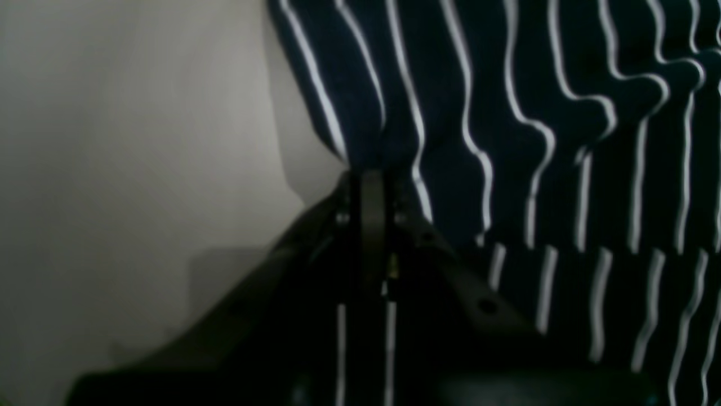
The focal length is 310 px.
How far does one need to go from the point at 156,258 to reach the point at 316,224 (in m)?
0.118

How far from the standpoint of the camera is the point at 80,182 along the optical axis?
15.5 centimetres

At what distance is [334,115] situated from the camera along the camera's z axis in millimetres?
138

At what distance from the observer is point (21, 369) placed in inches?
6.45

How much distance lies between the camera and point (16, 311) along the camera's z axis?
0.160 meters

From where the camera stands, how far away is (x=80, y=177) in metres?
0.155

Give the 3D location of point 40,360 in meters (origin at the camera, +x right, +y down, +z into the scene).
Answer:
(-0.179, 0.085, 0.163)

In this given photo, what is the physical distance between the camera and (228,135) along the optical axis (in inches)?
6.13

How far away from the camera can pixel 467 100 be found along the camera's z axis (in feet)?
0.483

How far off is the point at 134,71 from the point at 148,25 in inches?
0.94

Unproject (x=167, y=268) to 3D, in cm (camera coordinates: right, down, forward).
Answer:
(-10.4, 3.2, 15.9)

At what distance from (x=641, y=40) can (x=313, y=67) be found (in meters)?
0.179

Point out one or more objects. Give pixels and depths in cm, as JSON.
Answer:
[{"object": "shirt", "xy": [535, 141], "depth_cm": 15.1}]

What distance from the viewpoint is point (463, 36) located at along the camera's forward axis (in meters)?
0.149

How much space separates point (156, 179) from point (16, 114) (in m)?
0.078
